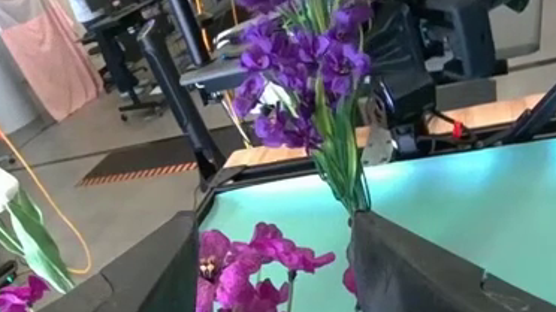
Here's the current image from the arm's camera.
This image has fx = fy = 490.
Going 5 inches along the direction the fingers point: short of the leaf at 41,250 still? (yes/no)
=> yes
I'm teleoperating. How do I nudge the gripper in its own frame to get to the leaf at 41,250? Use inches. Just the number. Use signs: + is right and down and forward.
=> -7.4, 7.3, 11.4
